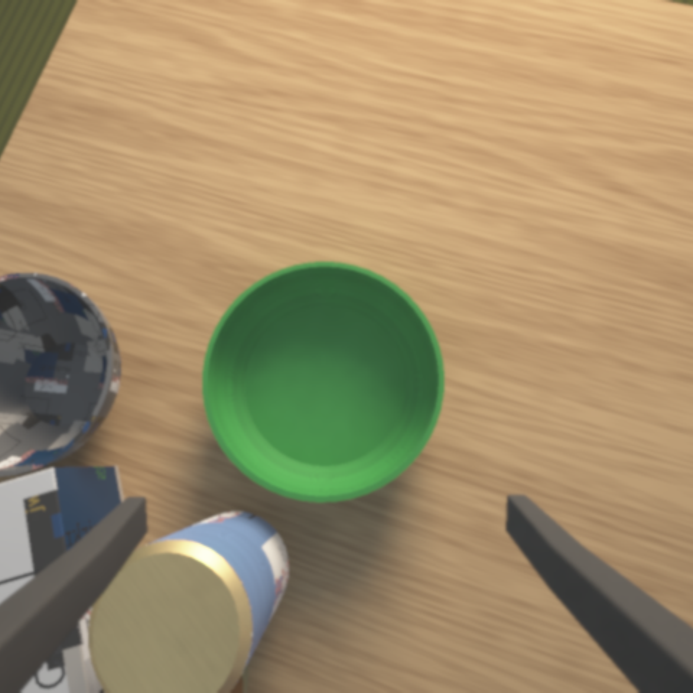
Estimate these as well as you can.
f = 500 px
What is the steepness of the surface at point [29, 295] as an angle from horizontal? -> 69°
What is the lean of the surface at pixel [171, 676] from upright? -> 90°
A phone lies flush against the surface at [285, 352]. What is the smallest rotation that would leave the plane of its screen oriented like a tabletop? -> 0°
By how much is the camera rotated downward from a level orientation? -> 77°
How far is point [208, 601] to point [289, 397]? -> 14.9 cm
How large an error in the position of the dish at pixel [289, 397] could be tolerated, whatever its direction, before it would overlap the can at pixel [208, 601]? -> 2.1 cm
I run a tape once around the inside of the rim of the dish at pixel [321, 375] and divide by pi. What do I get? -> 13.6 cm
